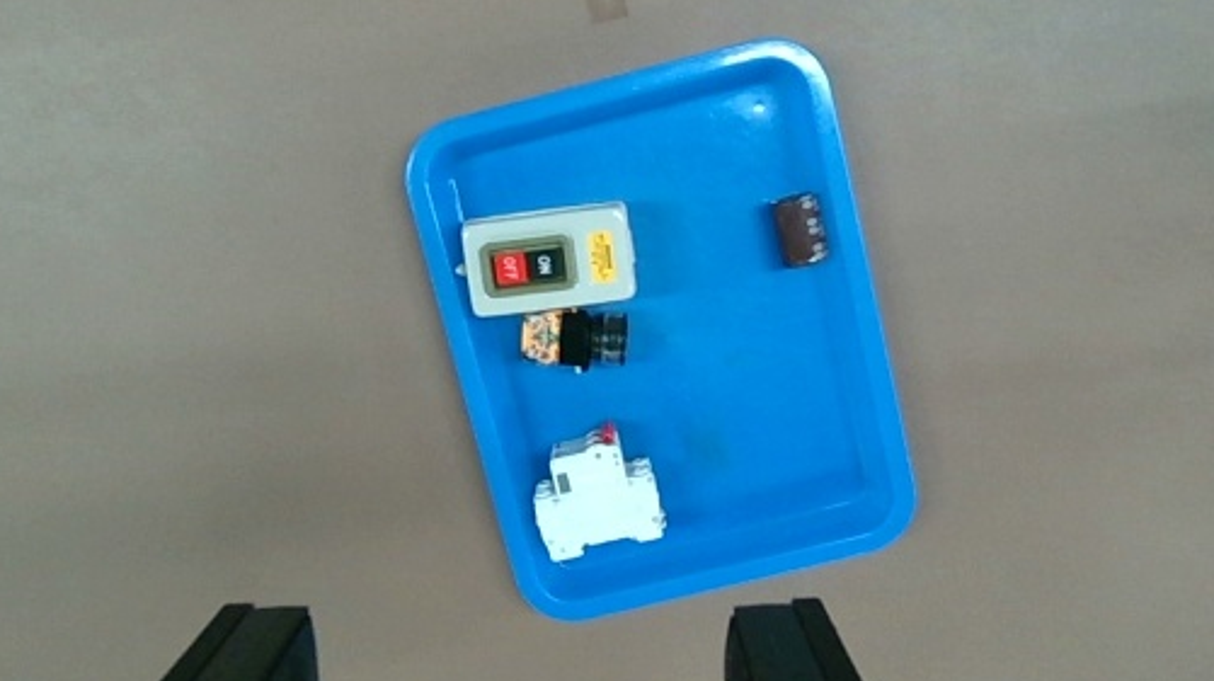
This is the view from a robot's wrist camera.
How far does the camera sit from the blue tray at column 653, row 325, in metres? 0.615m
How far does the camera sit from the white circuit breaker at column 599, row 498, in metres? 0.593m
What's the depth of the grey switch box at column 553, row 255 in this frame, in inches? 21.9in
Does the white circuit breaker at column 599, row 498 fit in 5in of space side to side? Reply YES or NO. YES
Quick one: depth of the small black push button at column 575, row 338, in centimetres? 58.3cm
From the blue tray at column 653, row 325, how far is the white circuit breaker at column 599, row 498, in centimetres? 11.6cm
